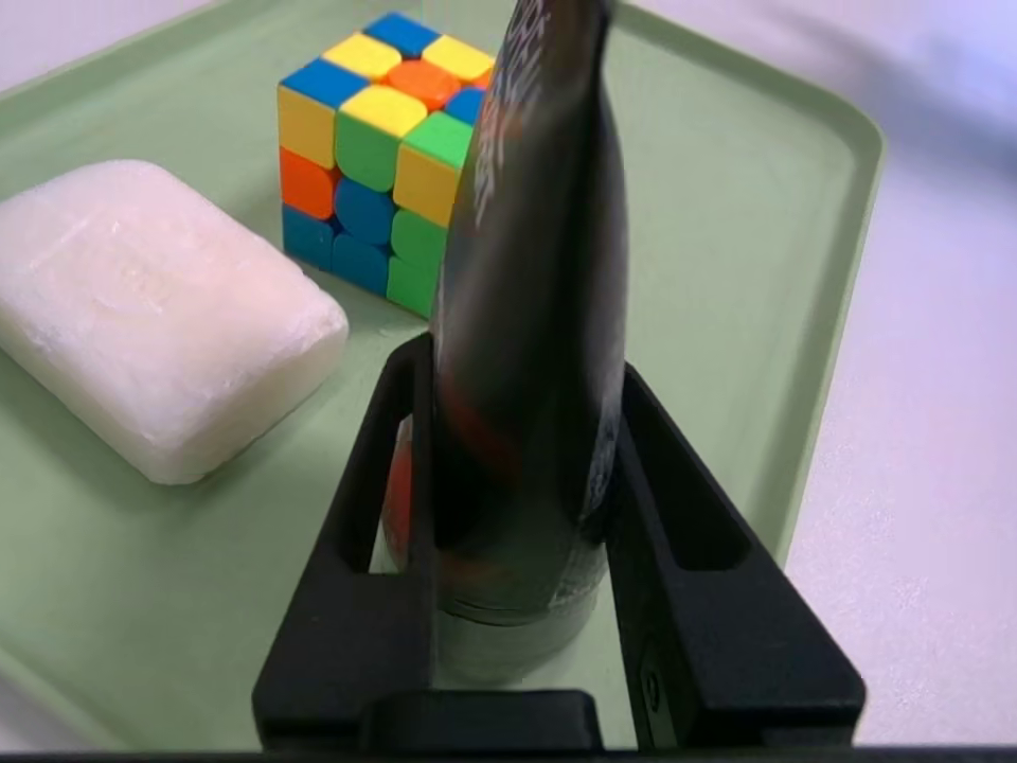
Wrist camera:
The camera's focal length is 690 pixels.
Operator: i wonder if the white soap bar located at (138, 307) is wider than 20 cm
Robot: no
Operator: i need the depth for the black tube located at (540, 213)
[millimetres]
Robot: 76 mm
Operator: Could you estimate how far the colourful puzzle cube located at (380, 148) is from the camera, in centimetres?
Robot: 16.9 cm
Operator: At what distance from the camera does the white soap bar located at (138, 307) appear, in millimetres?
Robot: 154 mm
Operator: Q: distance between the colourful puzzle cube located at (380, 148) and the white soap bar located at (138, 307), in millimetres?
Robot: 69 mm
